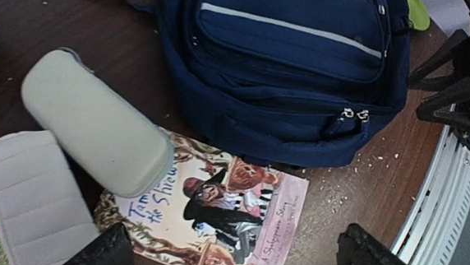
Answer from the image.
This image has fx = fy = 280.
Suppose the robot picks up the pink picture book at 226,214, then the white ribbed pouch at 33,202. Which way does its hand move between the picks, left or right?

left

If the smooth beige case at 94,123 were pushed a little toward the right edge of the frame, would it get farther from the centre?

no

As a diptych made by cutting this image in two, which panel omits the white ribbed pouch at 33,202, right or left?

right

